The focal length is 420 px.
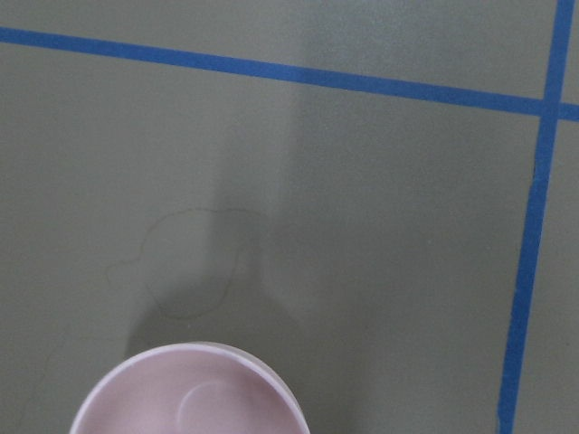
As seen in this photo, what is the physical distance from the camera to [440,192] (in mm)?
242

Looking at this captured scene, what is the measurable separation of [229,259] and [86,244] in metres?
0.090

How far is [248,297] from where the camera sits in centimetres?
24.9

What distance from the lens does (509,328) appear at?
0.774ft

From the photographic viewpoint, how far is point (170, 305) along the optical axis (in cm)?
25.2

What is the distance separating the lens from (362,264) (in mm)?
244

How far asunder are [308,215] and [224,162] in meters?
0.060

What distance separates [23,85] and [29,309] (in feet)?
0.466

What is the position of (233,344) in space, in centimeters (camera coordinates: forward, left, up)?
(24.8, 3.3, -7.7)

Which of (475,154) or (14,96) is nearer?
(475,154)

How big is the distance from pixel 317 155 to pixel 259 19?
0.298ft

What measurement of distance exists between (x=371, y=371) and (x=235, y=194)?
13.0cm

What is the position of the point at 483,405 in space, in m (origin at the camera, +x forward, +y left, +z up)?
(0.236, -0.110, -0.108)

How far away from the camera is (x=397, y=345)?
0.789ft

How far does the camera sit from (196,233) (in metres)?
0.253

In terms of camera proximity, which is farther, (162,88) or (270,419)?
(162,88)

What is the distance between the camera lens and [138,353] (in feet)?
0.828

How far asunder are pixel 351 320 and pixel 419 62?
0.514 feet

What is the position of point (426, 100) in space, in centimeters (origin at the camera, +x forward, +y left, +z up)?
(24.5, -8.0, 6.7)

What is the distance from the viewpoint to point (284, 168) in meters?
0.250
